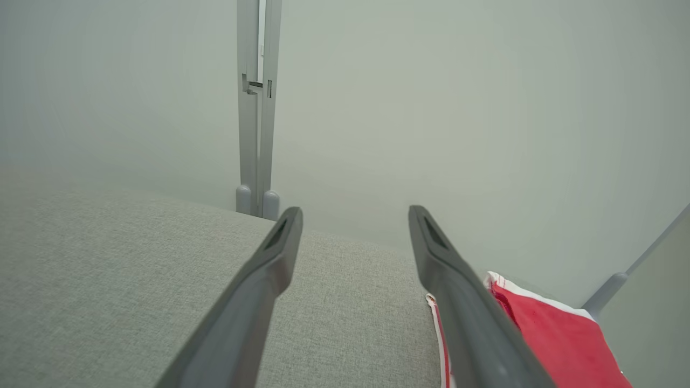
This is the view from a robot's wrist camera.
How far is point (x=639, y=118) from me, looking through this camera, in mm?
482 millimetres

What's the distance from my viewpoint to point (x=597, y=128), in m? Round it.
0.50 metres

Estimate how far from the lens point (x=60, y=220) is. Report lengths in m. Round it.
0.29 metres

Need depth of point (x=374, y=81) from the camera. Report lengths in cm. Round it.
51 centimetres

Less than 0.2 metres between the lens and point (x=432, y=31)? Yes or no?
no

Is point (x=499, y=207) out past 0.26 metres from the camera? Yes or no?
yes

